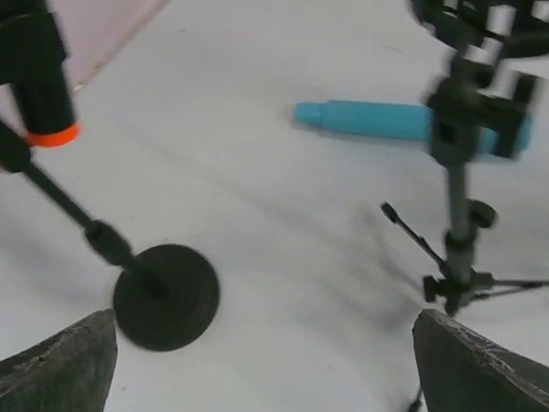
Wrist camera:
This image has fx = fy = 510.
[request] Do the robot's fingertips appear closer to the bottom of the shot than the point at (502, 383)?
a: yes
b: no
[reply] b
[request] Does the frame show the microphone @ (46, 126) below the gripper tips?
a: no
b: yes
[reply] a
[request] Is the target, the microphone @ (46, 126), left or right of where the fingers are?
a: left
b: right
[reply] a
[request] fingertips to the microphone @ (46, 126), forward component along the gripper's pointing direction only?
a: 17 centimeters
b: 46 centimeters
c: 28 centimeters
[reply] a
